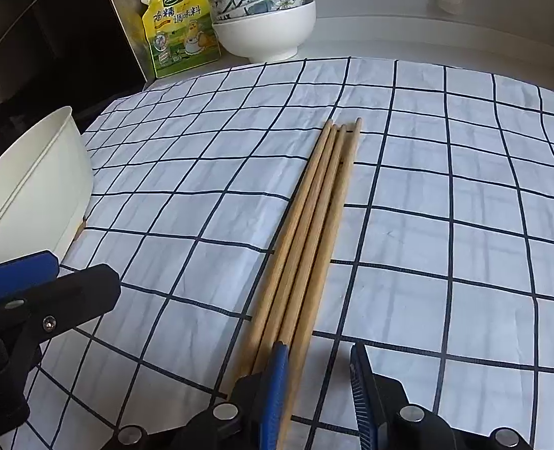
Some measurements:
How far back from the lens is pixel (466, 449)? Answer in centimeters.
5.3 centimeters
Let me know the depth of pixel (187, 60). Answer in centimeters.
45.6 centimeters
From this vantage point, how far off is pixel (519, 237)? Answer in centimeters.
13.5 centimeters
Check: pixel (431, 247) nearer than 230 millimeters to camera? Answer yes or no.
yes
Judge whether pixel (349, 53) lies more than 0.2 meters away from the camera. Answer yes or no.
yes
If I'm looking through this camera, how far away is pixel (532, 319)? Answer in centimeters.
10.5 centimeters
